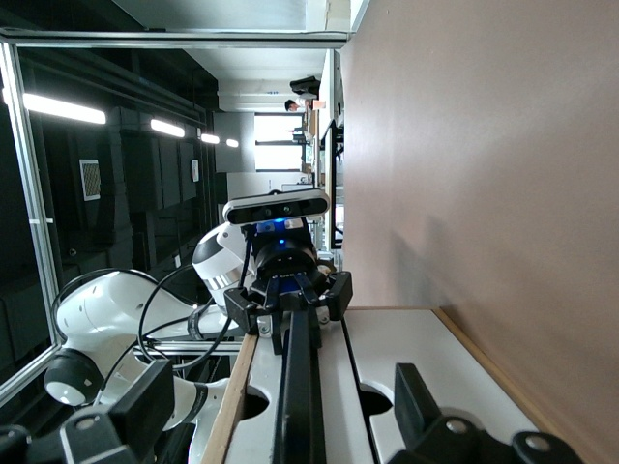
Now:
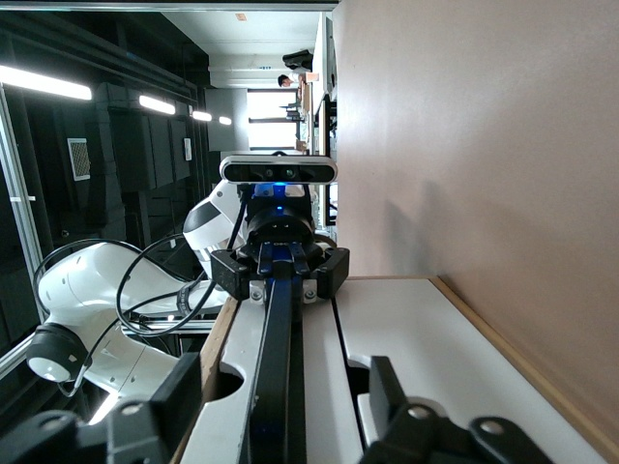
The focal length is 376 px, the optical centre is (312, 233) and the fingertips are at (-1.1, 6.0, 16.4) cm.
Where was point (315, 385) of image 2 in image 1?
[331, 406]
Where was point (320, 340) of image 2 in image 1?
[333, 366]
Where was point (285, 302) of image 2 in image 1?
[303, 330]
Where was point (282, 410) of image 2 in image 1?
[307, 427]
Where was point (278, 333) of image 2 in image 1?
[301, 360]
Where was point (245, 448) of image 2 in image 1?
[277, 459]
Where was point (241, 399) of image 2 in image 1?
[268, 418]
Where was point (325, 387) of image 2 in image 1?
[339, 409]
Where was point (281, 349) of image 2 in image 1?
[305, 375]
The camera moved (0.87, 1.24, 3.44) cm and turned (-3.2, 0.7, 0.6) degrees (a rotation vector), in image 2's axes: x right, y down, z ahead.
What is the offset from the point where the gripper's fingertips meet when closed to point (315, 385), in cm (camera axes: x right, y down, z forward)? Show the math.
Same point in image 1: (331, 406)
Lens distortion: small
Corrected for the turn = (331, 406) rotated by (3.2, -0.7, -0.6) degrees = (328, 381)
Parallax in x = 328 - 315 = 13 px
Pixels from centre = 328 - 312 = 16 px
Depth = (focal length * move right - pixels from centre * move ahead) / parallax = (376 * 0.87 - 16 * 3.44) / 13 = (327.12 - 55.04) / 13 = 272.08 / 13 = 20.9 cm
Right of the camera = (x - centre x) * depth / focal length = (315 - 312) * 20.9 / 376 = 0.2 cm
Down from the camera = (y - centre y) * depth / focal length = (385 - 233) * 20.9 / 376 = 8.4 cm
From the fingertips = (right, down, depth) - fingertips = (0.2, 8.4, 20.9) - (-1.1, 6.0, 16.4) = (1.3, 2.4, 4.5) cm
Between the fingers? no
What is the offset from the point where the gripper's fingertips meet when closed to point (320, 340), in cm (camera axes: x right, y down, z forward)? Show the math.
Same point in image 1: (333, 366)
Lens distortion: small
Corrected for the turn = (333, 366) rotated by (3.2, -0.7, -0.6) degrees = (329, 343)
Parallax in x = 329 - 320 = 9 px, too small to triangulate
Depth by eye ~ 25.4 cm
Right of the camera = (x - centre x) * depth / focal length = (320 - 312) * 25.4 / 376 = 0.5 cm
Down from the camera = (y - centre y) * depth / focal length = (340 - 233) * 25.4 / 376 = 7.2 cm
From the fingertips = (right, down, depth) - fingertips = (0.5, 7.2, 25.4) - (-1.1, 6.0, 16.4) = (1.6, 1.2, 9.0) cm
Between the fingers? no
